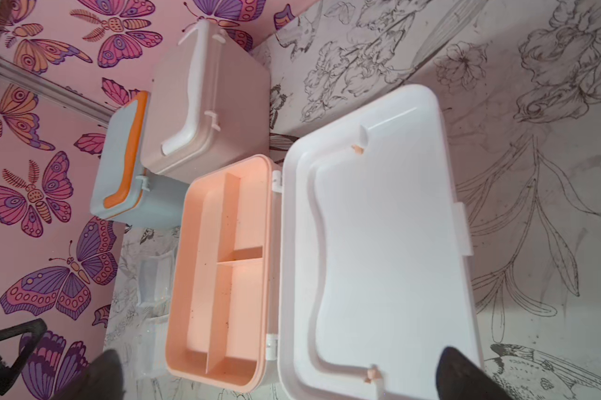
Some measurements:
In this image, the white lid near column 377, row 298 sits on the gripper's right.
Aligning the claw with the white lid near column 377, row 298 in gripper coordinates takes 0.072m to the right and 0.081m down.
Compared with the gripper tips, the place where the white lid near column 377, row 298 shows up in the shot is higher.
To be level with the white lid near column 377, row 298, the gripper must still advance 0.111m.
